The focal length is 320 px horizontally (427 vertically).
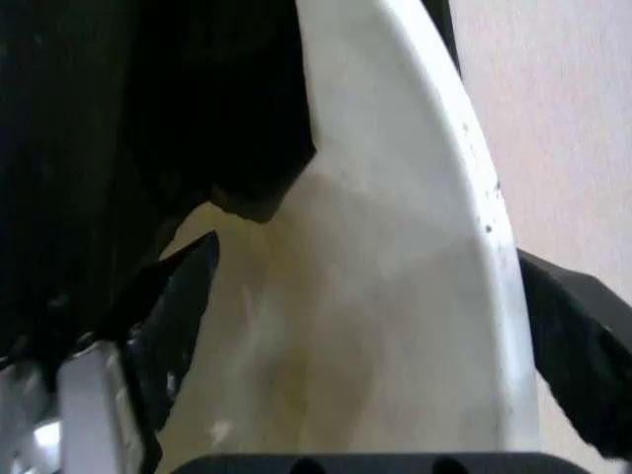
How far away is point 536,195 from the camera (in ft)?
0.967

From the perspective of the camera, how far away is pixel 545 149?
0.286 metres

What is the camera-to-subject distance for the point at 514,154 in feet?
1.030

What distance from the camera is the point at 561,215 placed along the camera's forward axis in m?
0.278

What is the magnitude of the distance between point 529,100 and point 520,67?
0.026 meters

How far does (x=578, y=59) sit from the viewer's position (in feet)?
0.881

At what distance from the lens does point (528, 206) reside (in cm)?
30.2

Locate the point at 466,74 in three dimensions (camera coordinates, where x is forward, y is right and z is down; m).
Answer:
(0.366, 0.176, -0.142)

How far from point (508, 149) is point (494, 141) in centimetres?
1.8

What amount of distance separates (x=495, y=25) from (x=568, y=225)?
0.168 metres

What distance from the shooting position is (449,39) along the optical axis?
381 millimetres

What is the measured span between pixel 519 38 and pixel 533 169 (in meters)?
0.095

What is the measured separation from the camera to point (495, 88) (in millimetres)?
331

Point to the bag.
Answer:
(118, 129)

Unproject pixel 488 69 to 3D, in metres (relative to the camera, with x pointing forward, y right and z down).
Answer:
(0.338, 0.186, -0.135)
